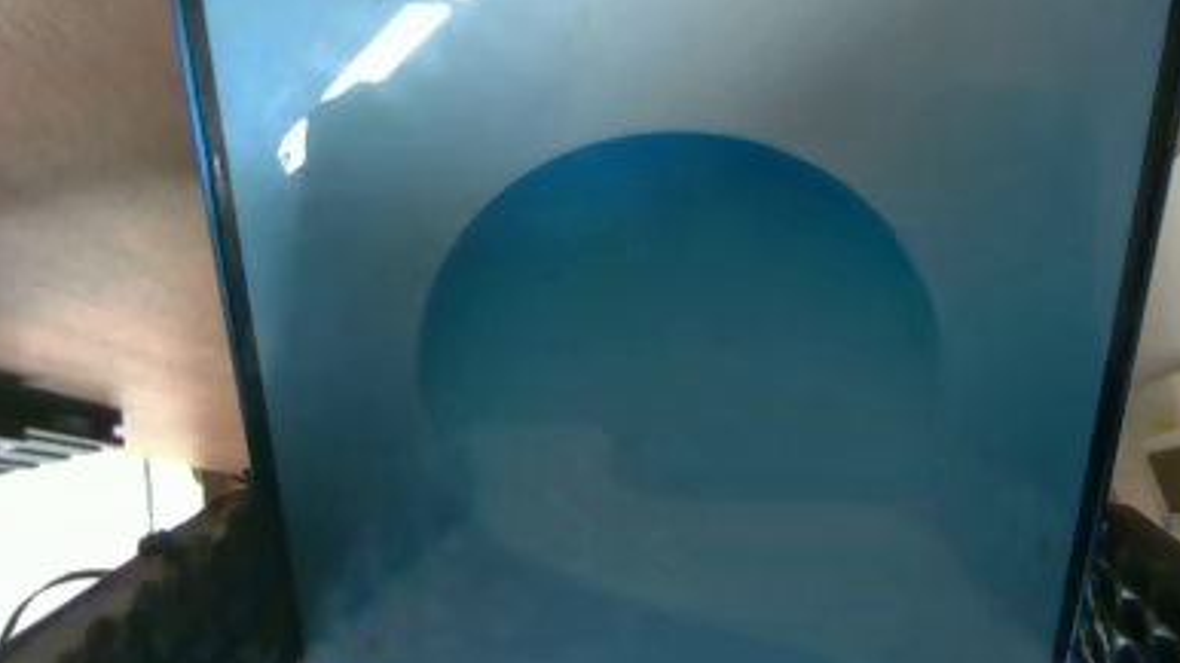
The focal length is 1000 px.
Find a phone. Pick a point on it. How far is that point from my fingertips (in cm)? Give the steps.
Where the fingertips would meet: pixel (691, 555), depth ≈ 9.5 cm
Phone: pixel (689, 19), depth ≈ 7.5 cm
Forward = object depth − fingertip depth = 7.5 − 9.5 = -2.0 cm
Right of the fingertips ≈ 0.0 cm
Down from the fingertips ≈ -4.8 cm
Distance = √(forward² + right² + down²) = √((-2.0)² + 0.0² + (-4.8)²) = 5.2 cm
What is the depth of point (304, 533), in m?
0.090
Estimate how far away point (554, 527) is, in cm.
9.0
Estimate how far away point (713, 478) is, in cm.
8.8
